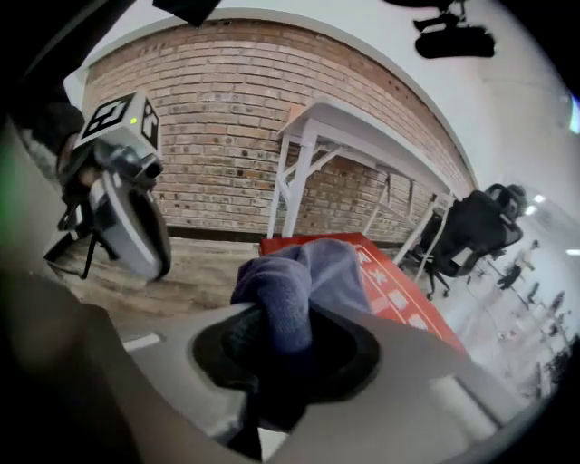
**Order the table at (354, 128) and the surface at (242, 218) by distance to the camera: which is closest?**
Going with the table at (354, 128).

**Guess how far the surface at (247, 107) is from the lens. (in mm)**
561 millimeters from the camera.

**What's the camera's distance to the surface at (394, 296) in mm?**
130 millimeters or so.

**Which one is more distant from the lens: the surface at (233, 198) or the surface at (311, 136)?**
The surface at (233, 198) sits farther back.

**When you look at this picture and think about how far things are from the camera, which would you say is nearer, the surface at (280, 226) or the surface at (280, 105)?**
The surface at (280, 105) is closest.

**Report the point-to-point distance between the table at (354, 128) and the surface at (247, 107). (in mm)**
About 660 millimeters, straight-line.

